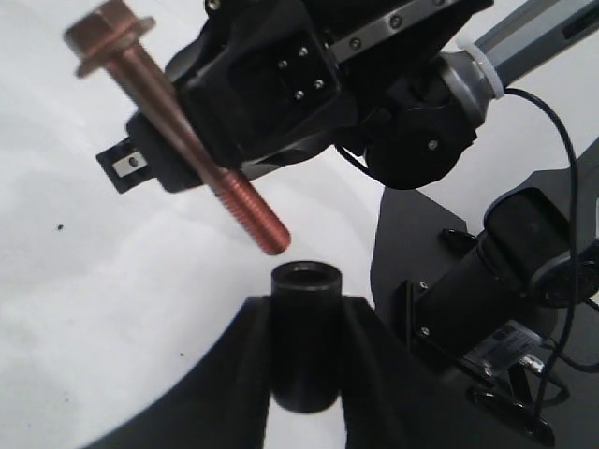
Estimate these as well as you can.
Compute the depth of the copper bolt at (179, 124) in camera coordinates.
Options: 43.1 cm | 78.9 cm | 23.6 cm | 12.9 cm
12.9 cm
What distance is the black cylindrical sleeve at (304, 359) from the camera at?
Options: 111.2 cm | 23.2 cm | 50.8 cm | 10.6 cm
10.6 cm
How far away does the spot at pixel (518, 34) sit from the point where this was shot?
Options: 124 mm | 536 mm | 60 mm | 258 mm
258 mm
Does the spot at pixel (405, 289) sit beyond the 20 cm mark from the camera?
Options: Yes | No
Yes
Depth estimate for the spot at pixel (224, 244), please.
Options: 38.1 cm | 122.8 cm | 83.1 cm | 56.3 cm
38.1 cm
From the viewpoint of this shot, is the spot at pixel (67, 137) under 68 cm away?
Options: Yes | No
Yes
